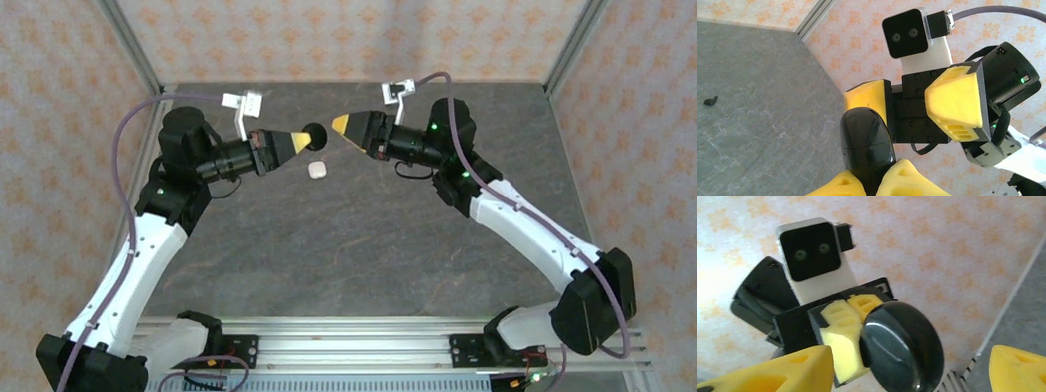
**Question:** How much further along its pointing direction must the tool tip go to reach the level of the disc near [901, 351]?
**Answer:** 1.9 centimetres.

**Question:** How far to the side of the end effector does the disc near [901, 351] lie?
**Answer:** Left 0.4 centimetres.

